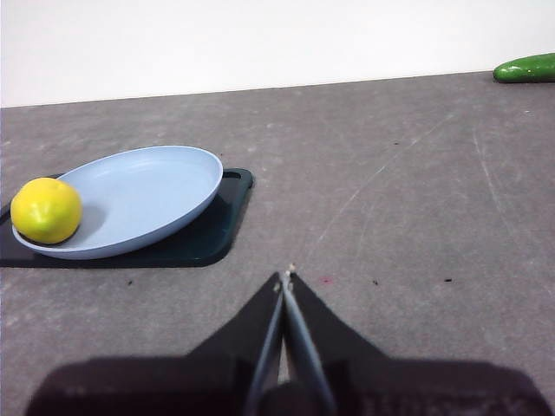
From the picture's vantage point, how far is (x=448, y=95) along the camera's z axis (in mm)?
624

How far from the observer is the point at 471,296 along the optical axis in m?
0.277

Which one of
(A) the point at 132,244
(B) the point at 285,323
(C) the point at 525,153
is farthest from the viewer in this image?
(C) the point at 525,153

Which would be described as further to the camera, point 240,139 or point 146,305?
point 240,139

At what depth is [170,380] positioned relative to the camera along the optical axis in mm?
54

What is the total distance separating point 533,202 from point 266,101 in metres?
0.452

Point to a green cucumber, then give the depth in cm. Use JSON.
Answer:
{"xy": [524, 68], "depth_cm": 62.9}

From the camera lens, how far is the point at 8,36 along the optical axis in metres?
0.727

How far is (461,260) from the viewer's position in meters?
0.308

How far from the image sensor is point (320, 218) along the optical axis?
0.373m

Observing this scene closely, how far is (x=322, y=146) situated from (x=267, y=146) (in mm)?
75

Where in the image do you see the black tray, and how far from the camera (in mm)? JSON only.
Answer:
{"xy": [195, 238], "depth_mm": 355}

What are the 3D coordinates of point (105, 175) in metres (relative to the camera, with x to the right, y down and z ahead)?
(-0.206, -0.036, 0.451)

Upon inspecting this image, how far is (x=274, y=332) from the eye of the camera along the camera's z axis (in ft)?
0.327

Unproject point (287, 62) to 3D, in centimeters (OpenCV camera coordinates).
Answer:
(0.6, -26.8, 72.8)

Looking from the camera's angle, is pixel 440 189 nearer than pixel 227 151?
Yes

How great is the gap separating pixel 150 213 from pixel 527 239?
340 millimetres

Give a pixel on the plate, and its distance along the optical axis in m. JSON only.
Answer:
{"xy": [147, 195], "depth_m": 0.420}

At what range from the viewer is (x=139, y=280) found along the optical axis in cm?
32.6

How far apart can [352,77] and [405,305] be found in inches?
21.95
